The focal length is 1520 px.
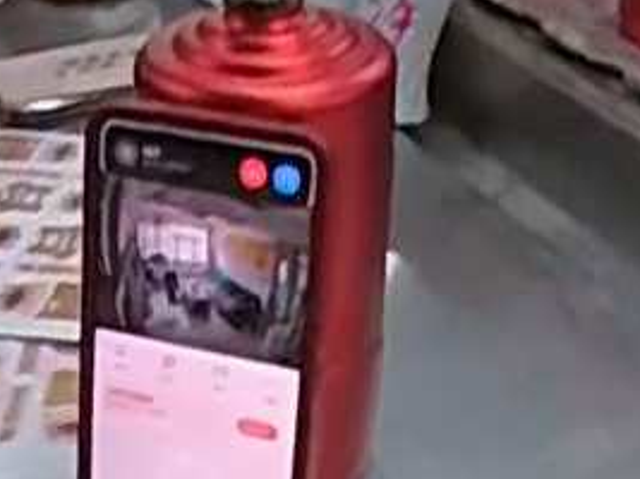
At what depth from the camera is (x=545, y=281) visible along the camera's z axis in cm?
72.3

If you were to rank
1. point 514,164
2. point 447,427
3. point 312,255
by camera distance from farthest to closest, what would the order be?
point 514,164 → point 447,427 → point 312,255

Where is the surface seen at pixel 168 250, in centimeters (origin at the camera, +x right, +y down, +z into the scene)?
(-4.7, 0.3, 47.7)

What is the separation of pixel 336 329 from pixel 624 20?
441 mm

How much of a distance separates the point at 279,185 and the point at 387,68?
0.246ft

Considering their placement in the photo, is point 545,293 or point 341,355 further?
point 545,293

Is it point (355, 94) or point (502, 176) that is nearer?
point (355, 94)

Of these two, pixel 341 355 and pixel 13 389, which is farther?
pixel 13 389

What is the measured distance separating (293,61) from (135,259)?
0.08 m

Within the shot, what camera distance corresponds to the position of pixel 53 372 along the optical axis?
634 millimetres

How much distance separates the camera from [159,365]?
491 mm

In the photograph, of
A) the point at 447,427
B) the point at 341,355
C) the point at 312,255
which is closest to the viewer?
the point at 312,255

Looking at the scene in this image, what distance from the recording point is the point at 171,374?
0.49 metres

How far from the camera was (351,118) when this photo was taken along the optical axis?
488 millimetres

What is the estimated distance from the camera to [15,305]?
68.1 centimetres

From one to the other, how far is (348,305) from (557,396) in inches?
5.58

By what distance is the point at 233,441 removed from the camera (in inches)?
19.27

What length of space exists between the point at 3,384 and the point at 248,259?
201 millimetres

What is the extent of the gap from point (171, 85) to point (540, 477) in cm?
20.4

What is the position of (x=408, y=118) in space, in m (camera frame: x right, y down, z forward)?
(0.051, -0.069, 0.891)

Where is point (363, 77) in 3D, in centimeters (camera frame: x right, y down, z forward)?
(1.4, -5.3, 51.1)

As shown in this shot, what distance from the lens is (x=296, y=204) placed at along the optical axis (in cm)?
46.1

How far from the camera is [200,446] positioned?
1.619 feet
